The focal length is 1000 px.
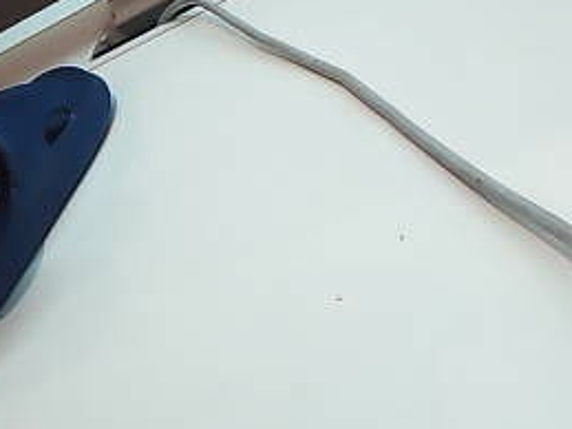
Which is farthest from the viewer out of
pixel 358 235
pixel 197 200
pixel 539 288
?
pixel 197 200

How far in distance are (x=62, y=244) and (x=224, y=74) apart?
0.156 metres

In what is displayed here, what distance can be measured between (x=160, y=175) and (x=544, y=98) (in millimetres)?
242

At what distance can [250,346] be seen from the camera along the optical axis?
1.417ft

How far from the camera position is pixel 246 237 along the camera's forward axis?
19.55 inches

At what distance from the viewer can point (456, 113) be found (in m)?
0.477

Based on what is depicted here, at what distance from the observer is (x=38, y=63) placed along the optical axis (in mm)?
894

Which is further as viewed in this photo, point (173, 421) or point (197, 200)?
point (197, 200)

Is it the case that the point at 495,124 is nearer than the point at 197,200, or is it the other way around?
the point at 495,124

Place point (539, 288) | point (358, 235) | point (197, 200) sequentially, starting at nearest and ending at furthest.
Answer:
point (539, 288), point (358, 235), point (197, 200)

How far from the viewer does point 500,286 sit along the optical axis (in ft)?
1.242

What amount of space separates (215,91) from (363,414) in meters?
0.323

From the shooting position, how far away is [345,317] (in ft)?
1.354

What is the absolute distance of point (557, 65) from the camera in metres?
0.461

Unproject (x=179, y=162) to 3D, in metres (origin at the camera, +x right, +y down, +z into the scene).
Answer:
(-0.063, -0.031, 0.595)

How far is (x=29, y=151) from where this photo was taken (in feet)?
2.039

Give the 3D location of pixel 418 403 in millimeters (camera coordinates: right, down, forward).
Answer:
(46, 65, 358)

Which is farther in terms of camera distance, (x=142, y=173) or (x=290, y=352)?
(x=142, y=173)

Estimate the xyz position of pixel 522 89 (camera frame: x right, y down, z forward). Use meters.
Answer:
(0.108, -0.057, 0.463)

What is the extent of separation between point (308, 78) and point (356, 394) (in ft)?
0.834

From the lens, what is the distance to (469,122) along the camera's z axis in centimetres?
46.5

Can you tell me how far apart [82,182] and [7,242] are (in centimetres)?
8.9

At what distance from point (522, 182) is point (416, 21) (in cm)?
18.1
